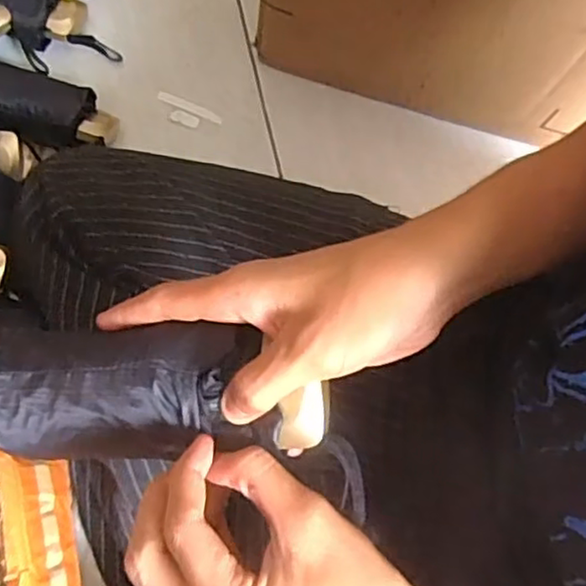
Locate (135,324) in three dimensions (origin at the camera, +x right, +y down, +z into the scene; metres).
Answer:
(-0.074, 0.015, 0.309)

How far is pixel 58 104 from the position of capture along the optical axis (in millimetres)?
559

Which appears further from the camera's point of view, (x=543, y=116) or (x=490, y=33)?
(x=543, y=116)

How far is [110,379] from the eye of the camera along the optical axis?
0.975 ft

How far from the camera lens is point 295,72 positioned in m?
0.647

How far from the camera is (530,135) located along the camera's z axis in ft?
2.102

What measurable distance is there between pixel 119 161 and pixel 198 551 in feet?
1.041

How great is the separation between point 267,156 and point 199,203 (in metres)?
0.171

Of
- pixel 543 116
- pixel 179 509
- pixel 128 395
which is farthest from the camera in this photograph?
pixel 543 116

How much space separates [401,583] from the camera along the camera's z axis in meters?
0.269

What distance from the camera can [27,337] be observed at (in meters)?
0.326

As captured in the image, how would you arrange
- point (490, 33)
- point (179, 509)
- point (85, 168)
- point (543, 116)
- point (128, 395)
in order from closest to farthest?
point (179, 509) < point (128, 395) < point (85, 168) < point (490, 33) < point (543, 116)

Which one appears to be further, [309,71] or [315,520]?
[309,71]

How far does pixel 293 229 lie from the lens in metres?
0.480

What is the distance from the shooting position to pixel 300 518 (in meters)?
0.268

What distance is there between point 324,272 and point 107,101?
42.3 centimetres

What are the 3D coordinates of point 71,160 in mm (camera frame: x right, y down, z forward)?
(-163, -97, 474)

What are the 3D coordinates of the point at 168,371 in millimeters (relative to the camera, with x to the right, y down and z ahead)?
(-55, 34, 291)

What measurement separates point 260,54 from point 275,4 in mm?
74

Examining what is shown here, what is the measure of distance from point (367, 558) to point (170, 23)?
0.554 m

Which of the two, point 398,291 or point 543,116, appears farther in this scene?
point 543,116

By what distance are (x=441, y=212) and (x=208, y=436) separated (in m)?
0.138

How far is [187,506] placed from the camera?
26.1 centimetres
